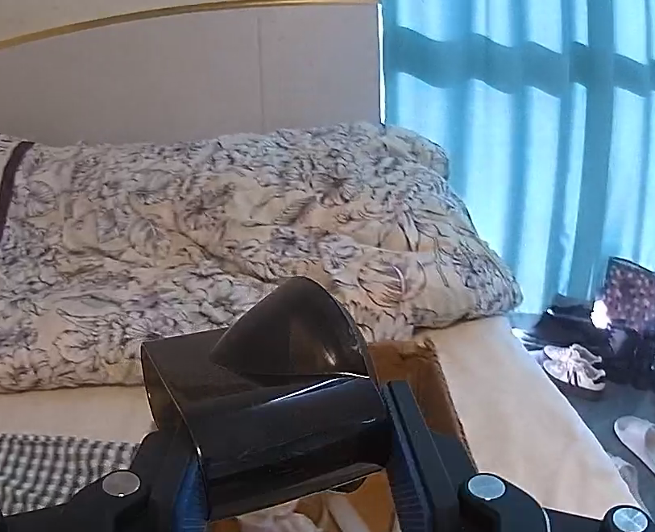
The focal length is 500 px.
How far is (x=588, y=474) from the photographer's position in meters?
0.46

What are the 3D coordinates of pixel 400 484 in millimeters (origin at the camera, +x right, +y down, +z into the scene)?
(15, 44, 93)

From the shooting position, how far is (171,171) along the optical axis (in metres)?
0.95

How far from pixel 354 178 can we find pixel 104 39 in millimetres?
877

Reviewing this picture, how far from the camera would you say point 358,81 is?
4.306 ft

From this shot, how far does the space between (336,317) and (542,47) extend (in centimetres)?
157.0

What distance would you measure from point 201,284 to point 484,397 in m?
0.44

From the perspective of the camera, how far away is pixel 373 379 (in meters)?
0.11

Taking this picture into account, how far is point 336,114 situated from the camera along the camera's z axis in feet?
4.41

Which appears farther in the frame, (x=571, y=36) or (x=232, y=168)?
(x=571, y=36)

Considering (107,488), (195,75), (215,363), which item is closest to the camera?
(107,488)

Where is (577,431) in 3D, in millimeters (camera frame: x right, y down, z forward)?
(299, 196, 517)

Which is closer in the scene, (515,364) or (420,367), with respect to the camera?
(420,367)

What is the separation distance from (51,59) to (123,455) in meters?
1.19

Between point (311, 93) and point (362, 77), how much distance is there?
0.15 meters

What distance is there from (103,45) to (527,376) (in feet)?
4.27

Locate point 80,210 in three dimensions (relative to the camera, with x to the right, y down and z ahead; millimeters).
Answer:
(-517, -116, 950)

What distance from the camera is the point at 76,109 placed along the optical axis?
124.3 centimetres

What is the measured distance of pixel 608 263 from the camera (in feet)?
5.72

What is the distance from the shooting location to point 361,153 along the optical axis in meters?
0.91

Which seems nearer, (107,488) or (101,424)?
(107,488)

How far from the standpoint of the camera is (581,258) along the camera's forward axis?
1708 mm

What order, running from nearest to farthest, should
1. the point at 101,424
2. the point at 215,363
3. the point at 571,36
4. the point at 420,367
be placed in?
the point at 215,363 < the point at 420,367 < the point at 101,424 < the point at 571,36
